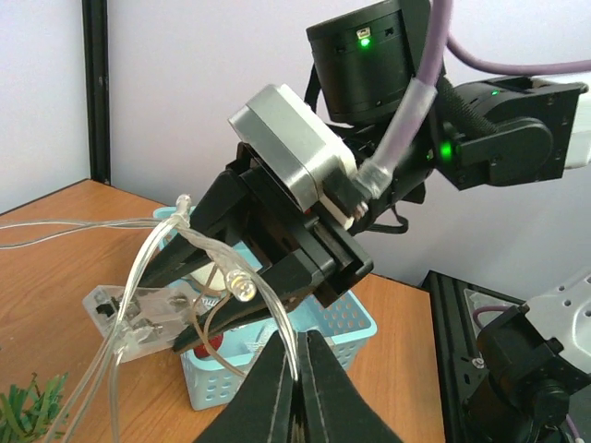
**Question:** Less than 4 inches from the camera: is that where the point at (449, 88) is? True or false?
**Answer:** False

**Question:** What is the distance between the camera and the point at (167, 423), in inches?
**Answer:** 13.7 inches, roughly.

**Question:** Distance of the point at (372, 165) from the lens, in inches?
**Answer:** The point at (372, 165) sits about 5.4 inches away.

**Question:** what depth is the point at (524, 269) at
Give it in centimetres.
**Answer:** 64.5 centimetres or so.

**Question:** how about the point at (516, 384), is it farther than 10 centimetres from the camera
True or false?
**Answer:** True

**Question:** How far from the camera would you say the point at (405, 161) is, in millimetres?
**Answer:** Maybe 228 millimetres.

